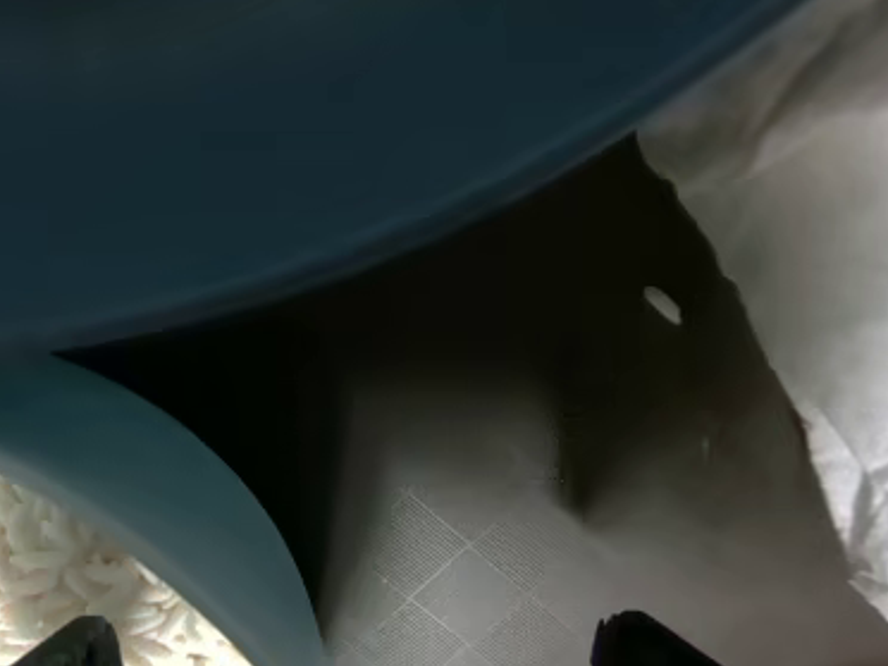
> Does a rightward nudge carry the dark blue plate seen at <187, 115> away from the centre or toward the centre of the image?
toward the centre
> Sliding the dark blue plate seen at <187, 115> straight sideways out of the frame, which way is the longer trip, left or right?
right
